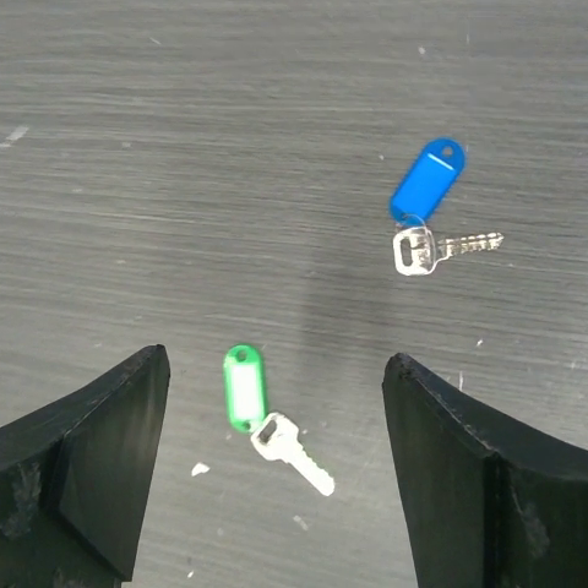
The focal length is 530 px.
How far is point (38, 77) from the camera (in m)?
0.333
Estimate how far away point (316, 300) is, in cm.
28.7
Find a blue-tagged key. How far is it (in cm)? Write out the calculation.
Location: (436, 170)
Edges: (398, 222), (455, 142)
Span in pixels = √((455 - 398)² + (222 - 142)²) = 98 px
Physical span ≈ 4.9 cm
Depth = focal length × physical span / span in pixels = 530 × 4.9 / 98 = 26.5 cm
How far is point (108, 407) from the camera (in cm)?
10.3
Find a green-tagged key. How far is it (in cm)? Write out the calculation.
Location: (245, 368)
Edges: (241, 344), (249, 432)
Span in pixels = √((249 - 241)² + (432 - 344)²) = 88 px
Physical span ≈ 4.9 cm
Depth = focal length × physical span / span in pixels = 530 × 4.9 / 88 = 29.5 cm
